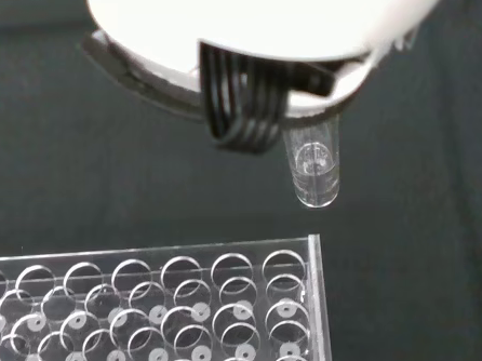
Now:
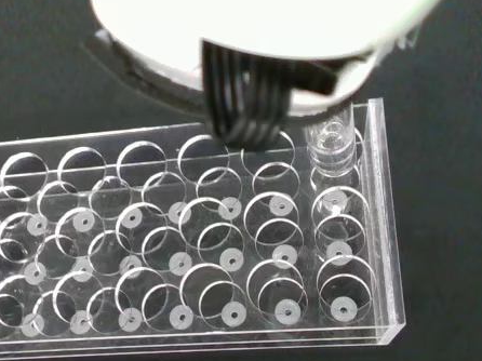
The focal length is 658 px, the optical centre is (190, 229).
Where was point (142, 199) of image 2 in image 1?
[129, 305]
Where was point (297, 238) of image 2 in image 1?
[255, 339]
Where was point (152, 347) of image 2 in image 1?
out of view
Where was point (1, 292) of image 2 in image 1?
out of view
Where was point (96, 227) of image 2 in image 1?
[87, 326]
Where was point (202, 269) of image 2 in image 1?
out of view
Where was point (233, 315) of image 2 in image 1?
out of view
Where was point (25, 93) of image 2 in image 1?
[31, 210]
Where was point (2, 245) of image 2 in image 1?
[6, 339]
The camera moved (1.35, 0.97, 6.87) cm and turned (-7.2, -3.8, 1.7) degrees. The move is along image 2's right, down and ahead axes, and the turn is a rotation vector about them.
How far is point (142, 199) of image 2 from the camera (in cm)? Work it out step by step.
Match in image 1: (129, 305)
Lens distortion: small
Corrected for the turn = (129, 305) rotated by (7.2, 3.8, -1.7) degrees = (174, 223)
Disparity in x = 174 - 142 = 32 px
Pixels from centre = 174 - 190 = -16 px
Depth = (focal length * move right - pixels from centre * move ahead) / disparity = (658 * 1.35 - (-16) * 6.87) / 32 = (888.3 - (-109.92)) / 32 = 998.22 / 32 = 31.2 cm
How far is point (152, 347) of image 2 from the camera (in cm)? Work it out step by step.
Match in image 1: out of view, so can't triangulate
Estimated depth ~ 29.9 cm
